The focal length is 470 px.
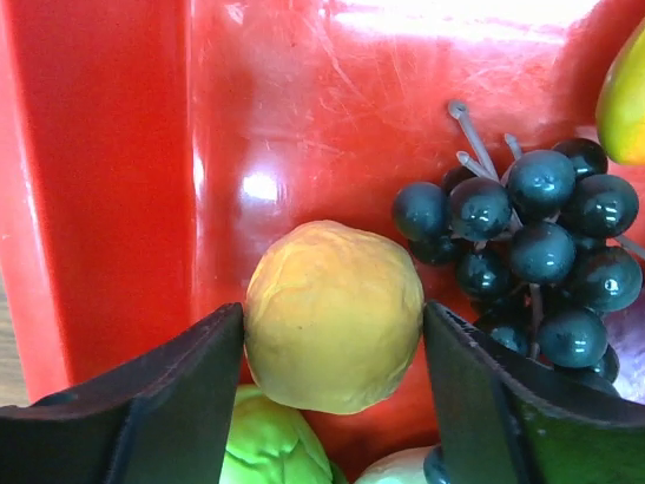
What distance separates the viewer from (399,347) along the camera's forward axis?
13.5 cm

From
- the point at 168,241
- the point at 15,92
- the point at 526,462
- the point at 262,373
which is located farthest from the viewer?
the point at 168,241

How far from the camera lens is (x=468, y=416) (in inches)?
3.88

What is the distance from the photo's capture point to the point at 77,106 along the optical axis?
111 mm

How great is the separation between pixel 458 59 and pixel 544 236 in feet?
0.210

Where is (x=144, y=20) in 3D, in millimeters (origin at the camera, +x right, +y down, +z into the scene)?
(-50, -62, 133)

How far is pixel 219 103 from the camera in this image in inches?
6.48

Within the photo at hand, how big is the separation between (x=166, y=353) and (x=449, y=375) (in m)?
0.068

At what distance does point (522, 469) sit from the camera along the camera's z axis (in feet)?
0.228

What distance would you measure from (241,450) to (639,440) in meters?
0.141

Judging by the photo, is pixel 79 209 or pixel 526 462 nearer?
pixel 526 462

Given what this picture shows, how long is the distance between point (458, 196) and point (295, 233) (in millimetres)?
51

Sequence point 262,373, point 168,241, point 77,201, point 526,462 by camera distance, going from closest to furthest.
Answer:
point 526,462 < point 77,201 < point 262,373 < point 168,241

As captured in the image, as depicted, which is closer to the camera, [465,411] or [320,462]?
[465,411]

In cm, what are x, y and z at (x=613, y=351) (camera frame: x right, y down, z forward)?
(8.7, 3.2, 13.3)

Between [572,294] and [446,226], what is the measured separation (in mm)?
40

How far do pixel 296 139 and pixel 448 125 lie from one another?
53mm

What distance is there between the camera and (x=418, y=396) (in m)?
0.197

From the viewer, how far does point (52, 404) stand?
7.0cm

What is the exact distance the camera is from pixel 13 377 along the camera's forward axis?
0.230 metres

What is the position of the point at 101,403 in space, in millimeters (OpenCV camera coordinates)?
(-34, 25, 71)

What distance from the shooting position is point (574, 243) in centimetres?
12.8

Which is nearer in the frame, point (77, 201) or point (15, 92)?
point (15, 92)
